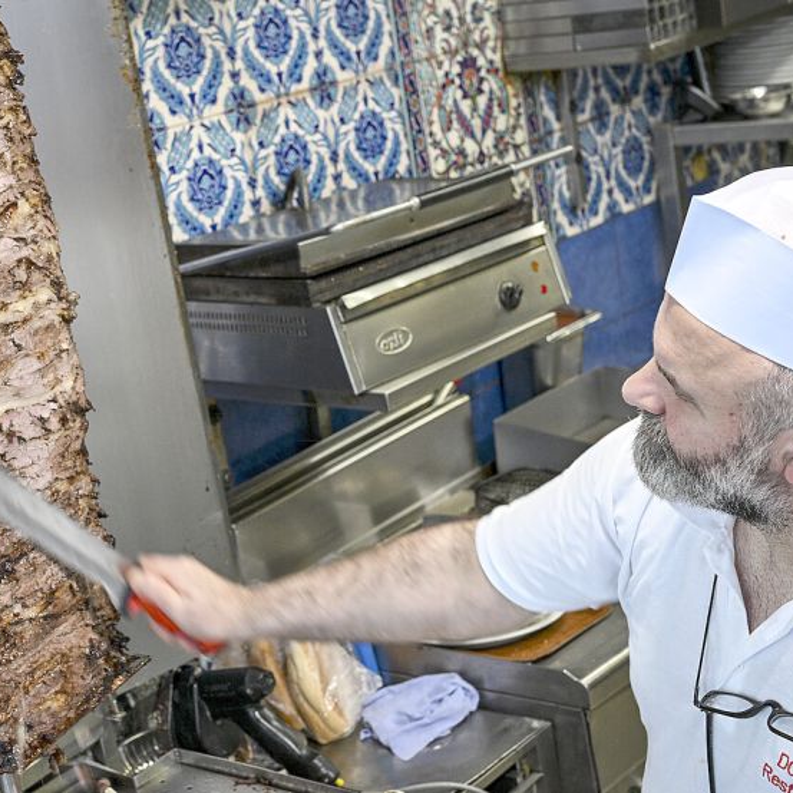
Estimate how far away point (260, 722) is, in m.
2.320
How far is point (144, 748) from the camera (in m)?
2.334
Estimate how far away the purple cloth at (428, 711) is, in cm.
256.6
